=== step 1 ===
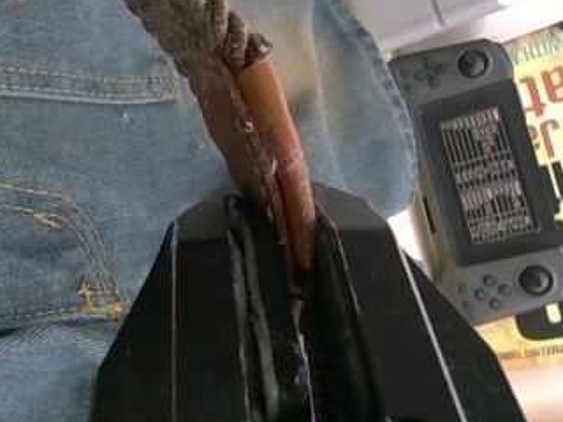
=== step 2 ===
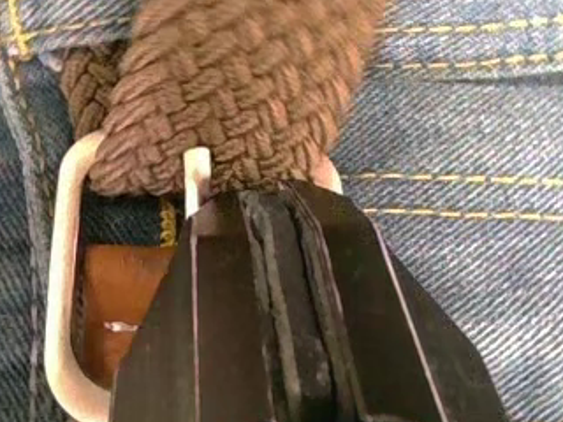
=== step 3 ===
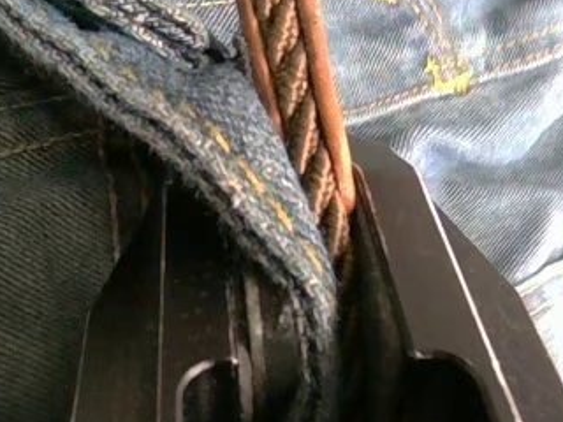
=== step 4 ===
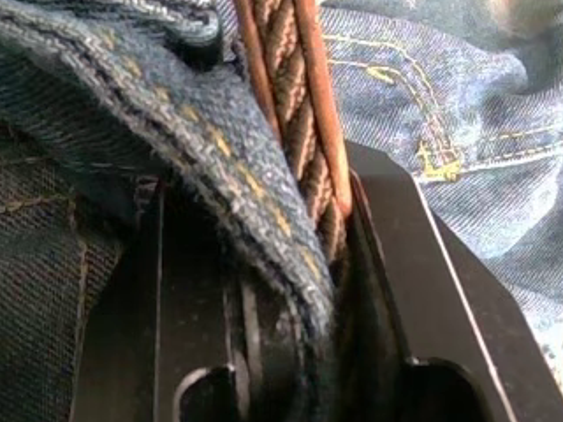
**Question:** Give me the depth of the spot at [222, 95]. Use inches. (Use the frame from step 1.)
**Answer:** 3 in, roughly.

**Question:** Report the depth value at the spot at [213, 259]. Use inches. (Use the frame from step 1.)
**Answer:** 3 in from the camera.

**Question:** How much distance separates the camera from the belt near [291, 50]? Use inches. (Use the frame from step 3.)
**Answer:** Roughly 3 in from the viewpoint.

